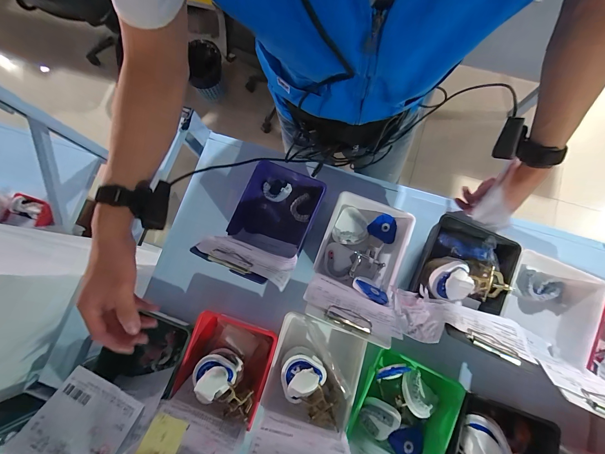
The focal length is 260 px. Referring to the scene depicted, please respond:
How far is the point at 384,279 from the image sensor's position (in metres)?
0.525

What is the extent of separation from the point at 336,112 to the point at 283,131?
259 millimetres

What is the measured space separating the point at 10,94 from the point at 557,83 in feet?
3.959

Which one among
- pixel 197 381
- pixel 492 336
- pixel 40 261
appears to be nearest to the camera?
pixel 492 336

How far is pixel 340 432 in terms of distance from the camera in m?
0.438

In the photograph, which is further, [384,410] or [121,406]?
[384,410]

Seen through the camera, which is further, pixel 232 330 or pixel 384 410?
pixel 232 330

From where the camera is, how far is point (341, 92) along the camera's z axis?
43.6 cm

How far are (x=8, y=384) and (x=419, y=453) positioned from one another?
2.326ft

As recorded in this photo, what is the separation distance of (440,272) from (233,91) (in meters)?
1.415

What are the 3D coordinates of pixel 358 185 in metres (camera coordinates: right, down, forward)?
(0.126, -0.094, 0.590)

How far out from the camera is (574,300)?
1.616ft

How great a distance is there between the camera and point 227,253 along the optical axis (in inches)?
15.66

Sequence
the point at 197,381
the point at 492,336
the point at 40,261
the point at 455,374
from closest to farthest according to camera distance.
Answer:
the point at 492,336 → the point at 197,381 → the point at 455,374 → the point at 40,261

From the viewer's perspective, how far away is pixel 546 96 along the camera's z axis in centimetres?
37.8

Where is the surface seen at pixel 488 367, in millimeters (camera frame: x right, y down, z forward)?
(354, 267, 501)

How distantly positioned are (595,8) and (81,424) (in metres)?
0.852

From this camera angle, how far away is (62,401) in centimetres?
40.1

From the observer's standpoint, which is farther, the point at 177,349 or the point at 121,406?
the point at 177,349

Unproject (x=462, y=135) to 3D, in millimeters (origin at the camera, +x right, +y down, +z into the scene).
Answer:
(962, -548, 1580)

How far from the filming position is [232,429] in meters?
0.448

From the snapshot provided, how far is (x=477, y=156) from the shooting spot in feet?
4.969

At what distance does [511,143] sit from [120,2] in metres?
0.577
